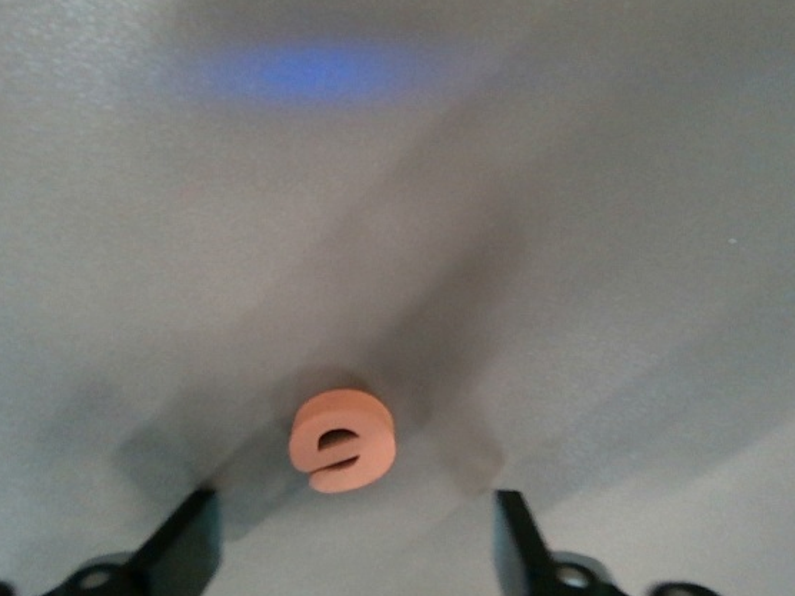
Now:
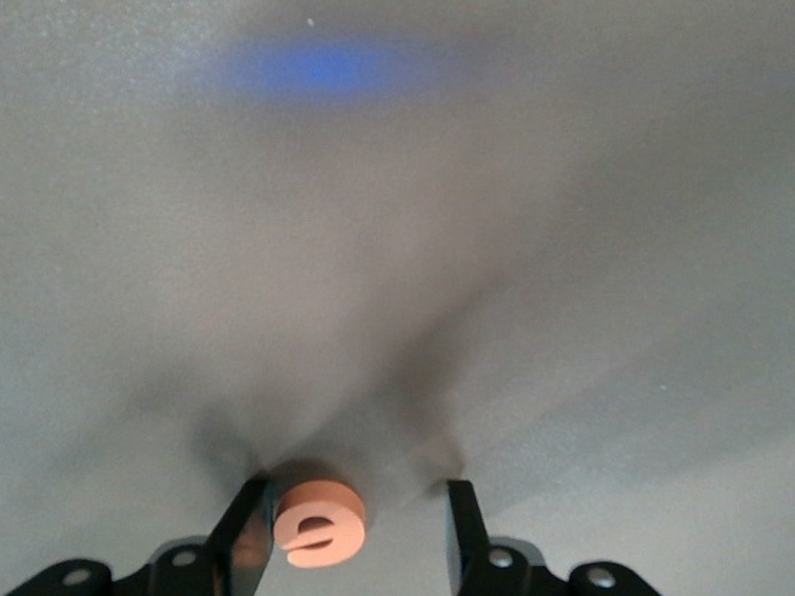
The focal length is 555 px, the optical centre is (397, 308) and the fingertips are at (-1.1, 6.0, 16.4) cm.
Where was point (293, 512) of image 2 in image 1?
[311, 425]
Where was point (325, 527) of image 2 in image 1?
[350, 441]
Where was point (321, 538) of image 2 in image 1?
[345, 455]
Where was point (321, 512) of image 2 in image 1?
[344, 423]
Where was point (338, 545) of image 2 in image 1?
[366, 463]
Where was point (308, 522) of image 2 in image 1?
[329, 436]
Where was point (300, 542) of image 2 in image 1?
[322, 461]
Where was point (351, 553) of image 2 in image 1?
[382, 471]
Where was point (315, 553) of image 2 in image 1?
[340, 474]
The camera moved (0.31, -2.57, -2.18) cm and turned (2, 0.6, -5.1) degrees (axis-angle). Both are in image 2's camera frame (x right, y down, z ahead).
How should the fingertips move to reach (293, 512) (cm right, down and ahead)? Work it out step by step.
Match in image 1: (311, 425)
Lens distortion: small
Without the rotation = (311, 425) rotated by (-2, -0.6, 5.1) degrees = (293, 437)
Disparity in y = 437 - 512 = -75 px
Pixels from centre = 437 - 308 = 129 px
Depth = (focal length * move down - pixels from centre * move ahead) / disparity = (555 * (-2.57) - 129 * (-2.18)) / (-75) = (-1426.35 - (-281.22)) / (-75) = -1145.13 / (-75) = 15.3 cm
Right of the camera = (x - centre x) * depth / focal length = (293 - 397) * 15.3 / 555 = -2.9 cm
Down from the camera = (y - centre y) * depth / focal length = (512 - 308) * 15.3 / 555 = 5.6 cm
Offset = (right, down, depth) - fingertips = (-2.9, 5.6, 15.3) - (-1.1, 6.0, 16.4) = (-1.8, -0.4, -1.1) cm
Would closing now pinch that exact spot? yes
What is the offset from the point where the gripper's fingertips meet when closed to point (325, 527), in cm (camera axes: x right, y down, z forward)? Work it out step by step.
Match in image 1: (350, 441)
Lens distortion: small
Without the rotation = (350, 441) rotated by (-2, -0.6, 5.1) degrees = (331, 457)
Disparity in y = 457 - 527 = -70 px
Pixels from centre = 457 - 308 = 149 px
Depth = (focal length * move down - pixels from centre * move ahead) / disparity = (555 * (-2.57) - 149 * (-2.18)) / (-70) = (-1426.35 - (-324.82)) / (-70) = -1101.53 / (-70) = 15.7 cm
Right of the camera = (x - centre x) * depth / focal length = (325 - 397) * 15.7 / 555 = -2.0 cm
Down from the camera = (y - centre y) * depth / focal length = (527 - 308) * 15.7 / 555 = 6.2 cm
Offset = (right, down, depth) - fingertips = (-2.0, 6.2, 15.7) - (-1.1, 6.0, 16.4) = (-0.9, 0.2, -0.7) cm
Would closing now pinch that exact spot? yes
